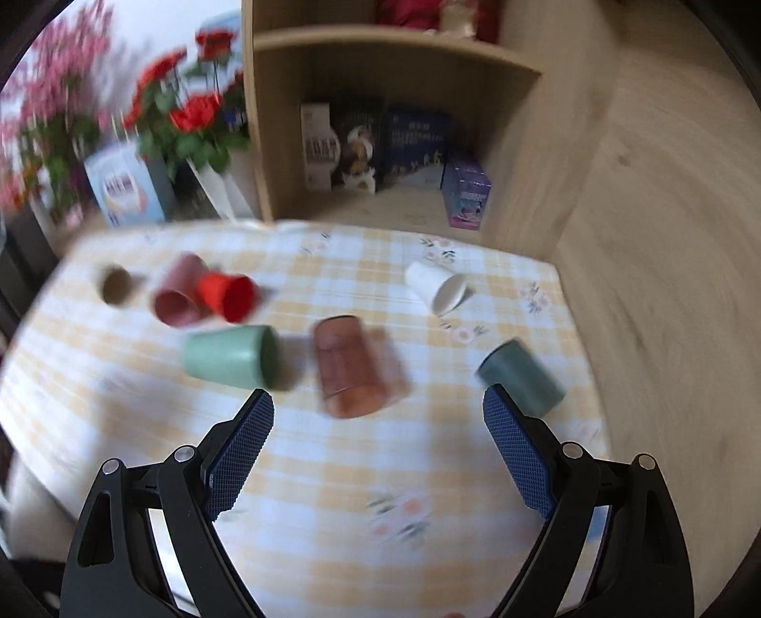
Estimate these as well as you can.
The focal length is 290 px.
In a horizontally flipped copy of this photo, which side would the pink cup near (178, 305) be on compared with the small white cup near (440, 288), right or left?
Right.
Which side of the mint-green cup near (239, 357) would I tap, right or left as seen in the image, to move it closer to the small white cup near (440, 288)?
Left.
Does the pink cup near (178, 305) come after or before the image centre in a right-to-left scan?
After.
